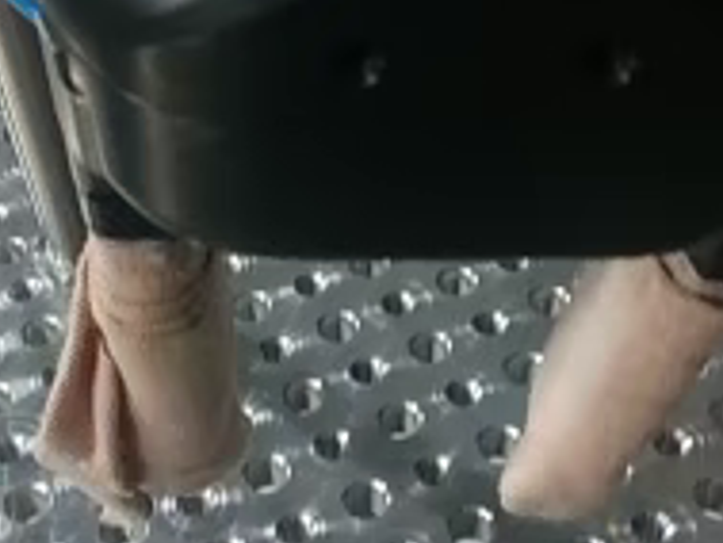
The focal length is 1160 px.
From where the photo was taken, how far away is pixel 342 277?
0.832 ft

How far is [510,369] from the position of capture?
0.767ft

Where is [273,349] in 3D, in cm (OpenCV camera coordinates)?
(-1.8, 1.6, 24.1)

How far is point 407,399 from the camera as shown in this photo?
0.747 feet

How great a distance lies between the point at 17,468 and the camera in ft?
0.72

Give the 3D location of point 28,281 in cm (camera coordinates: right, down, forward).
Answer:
(-7.4, 0.2, 25.7)

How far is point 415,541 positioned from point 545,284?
0.231ft

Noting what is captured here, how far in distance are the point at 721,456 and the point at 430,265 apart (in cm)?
7.4

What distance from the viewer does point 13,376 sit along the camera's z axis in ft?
0.78

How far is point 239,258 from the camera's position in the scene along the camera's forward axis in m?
0.26

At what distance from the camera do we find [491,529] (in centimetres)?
20.6

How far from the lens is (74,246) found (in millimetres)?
248

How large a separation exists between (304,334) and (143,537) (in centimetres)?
5.7

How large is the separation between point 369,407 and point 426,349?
1.9cm

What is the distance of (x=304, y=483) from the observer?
214mm

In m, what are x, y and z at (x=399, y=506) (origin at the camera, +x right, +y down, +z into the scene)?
(0.007, 0.043, 0.209)
